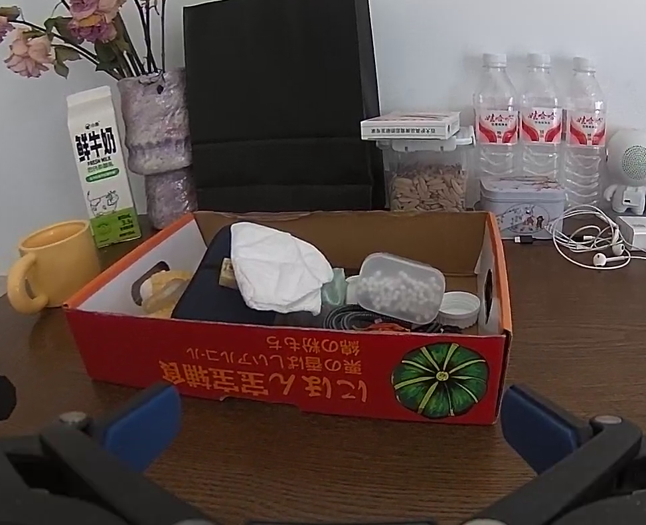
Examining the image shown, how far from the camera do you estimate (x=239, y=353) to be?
0.319 m

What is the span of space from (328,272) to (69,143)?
728mm

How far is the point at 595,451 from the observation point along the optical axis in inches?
2.83

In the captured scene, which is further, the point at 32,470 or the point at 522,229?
the point at 522,229

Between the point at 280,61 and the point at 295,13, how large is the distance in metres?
0.066

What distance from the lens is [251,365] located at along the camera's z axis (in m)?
0.321

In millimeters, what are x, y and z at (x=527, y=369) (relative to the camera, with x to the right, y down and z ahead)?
(155, 81, 347)

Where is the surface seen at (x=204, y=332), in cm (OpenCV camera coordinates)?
(-7.8, 4.6, 31.8)

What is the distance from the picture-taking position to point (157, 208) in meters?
0.735

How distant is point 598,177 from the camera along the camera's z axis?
1.996ft

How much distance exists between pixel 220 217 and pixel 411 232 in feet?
0.692

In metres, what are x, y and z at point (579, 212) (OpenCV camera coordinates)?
(0.353, -0.070, 0.615)

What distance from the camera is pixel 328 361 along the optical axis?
30.3cm

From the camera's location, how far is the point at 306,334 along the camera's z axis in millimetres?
298

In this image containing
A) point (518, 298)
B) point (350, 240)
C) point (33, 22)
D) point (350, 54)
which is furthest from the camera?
point (33, 22)

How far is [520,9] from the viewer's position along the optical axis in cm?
58.4

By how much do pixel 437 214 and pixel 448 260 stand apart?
0.051m

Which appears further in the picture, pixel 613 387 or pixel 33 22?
pixel 33 22

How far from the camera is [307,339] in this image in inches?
11.76

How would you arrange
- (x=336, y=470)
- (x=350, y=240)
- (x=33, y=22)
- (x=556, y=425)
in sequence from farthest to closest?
(x=33, y=22) → (x=350, y=240) → (x=336, y=470) → (x=556, y=425)

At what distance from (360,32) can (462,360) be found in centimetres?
44.2

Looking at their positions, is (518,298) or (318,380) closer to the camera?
(318,380)

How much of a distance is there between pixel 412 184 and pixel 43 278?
45.9 centimetres
